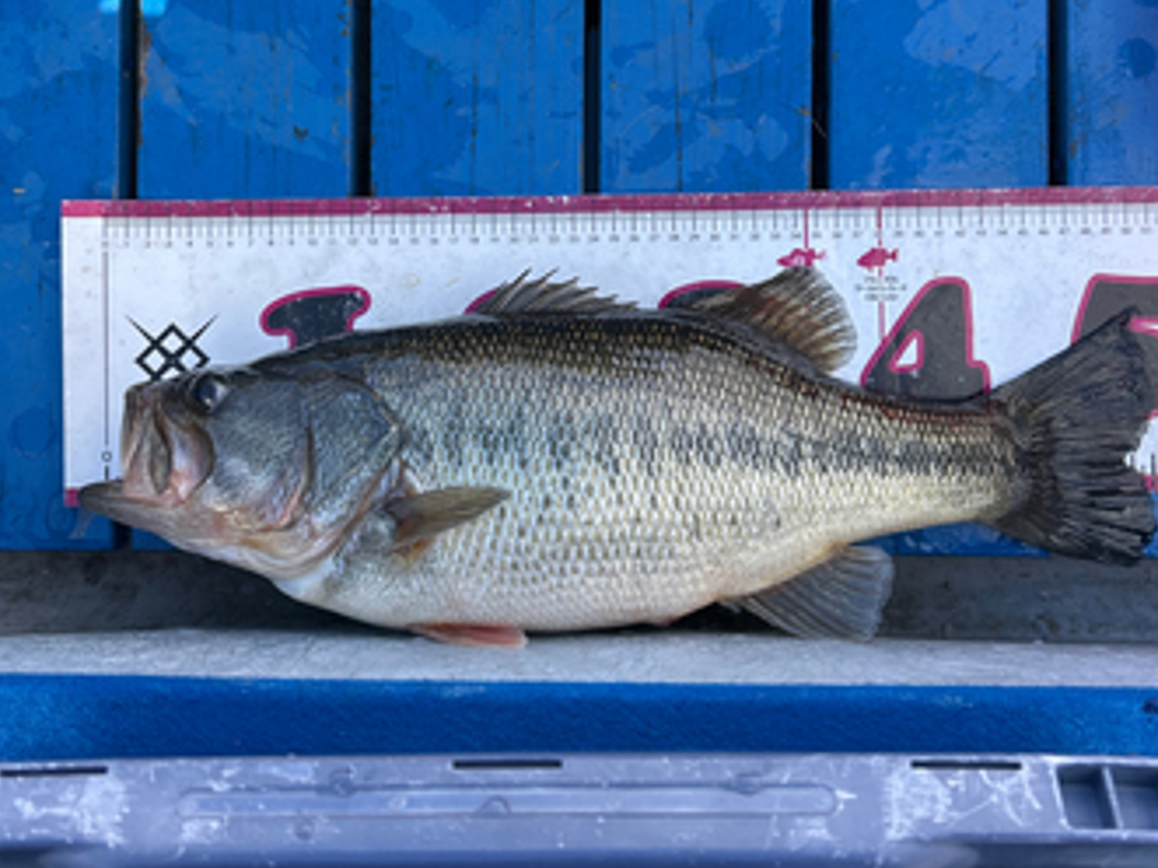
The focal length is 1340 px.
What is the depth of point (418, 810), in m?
0.52
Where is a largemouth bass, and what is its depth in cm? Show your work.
Location: (617, 460)
Endpoints: (82, 491), (1131, 449)
Size in the image = √((1131 − 82)² + (491 − 449)²) = 1050 px
Actual size ≈ 47.1 cm
Distance from the camera = focal length × actual size / size in the image = 1340 × 47.1 / 1050 = 60.1 cm
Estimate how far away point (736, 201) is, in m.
0.68
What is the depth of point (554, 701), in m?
0.59
